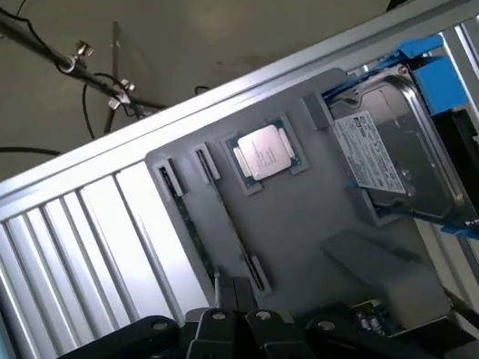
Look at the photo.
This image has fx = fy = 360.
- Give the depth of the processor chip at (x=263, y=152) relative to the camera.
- 32.3 cm
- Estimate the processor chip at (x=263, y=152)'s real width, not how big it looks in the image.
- 4.9 cm
